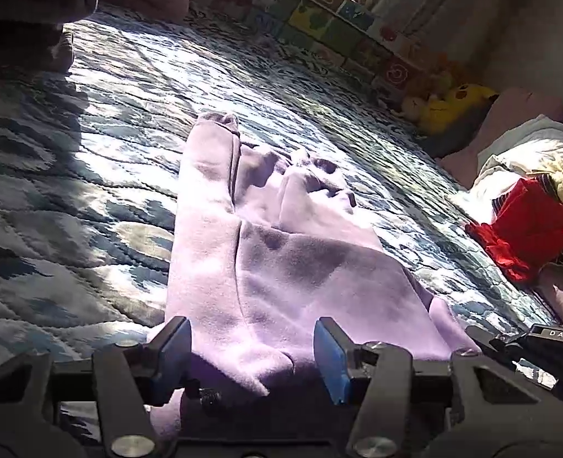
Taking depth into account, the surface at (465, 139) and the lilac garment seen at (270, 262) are 161.6 cm apart.
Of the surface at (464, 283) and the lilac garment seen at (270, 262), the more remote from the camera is the surface at (464, 283).
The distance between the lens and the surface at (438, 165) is 149.5 cm.
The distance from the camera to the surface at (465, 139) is 161.7 cm.
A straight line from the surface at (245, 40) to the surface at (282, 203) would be 144.1 cm long.
